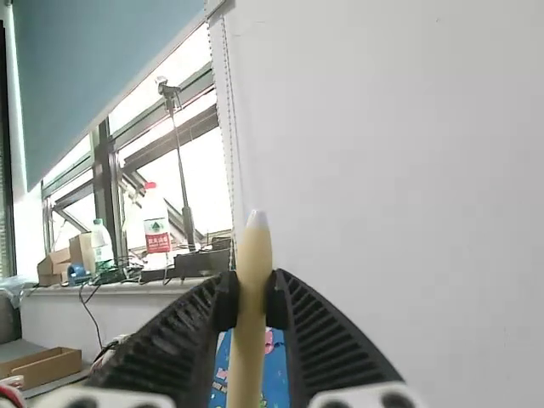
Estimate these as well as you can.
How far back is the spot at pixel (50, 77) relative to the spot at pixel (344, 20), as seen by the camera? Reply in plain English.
The distance from the camera to the spot at pixel (50, 77) minus the distance to the spot at pixel (344, 20) comes out to 70.2 centimeters.

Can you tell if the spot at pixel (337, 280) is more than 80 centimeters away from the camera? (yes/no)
no

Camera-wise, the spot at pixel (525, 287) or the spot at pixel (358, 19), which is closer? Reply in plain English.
Looking at the spot at pixel (525, 287) and the spot at pixel (358, 19), the camera sits closer to the spot at pixel (525, 287).

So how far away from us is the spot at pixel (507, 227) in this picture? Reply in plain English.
The distance from the camera to the spot at pixel (507, 227) is 38.9 centimeters.

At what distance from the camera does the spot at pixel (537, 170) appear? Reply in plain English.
By my estimate, the spot at pixel (537, 170) is 36.7 centimeters from the camera.

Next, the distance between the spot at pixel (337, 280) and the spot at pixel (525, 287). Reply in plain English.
The straight-line distance between the spot at pixel (337, 280) and the spot at pixel (525, 287) is 21.7 centimeters.

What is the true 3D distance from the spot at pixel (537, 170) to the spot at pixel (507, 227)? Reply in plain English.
Measured in 3D, the distance from the spot at pixel (537, 170) to the spot at pixel (507, 227) is 6.2 centimeters.

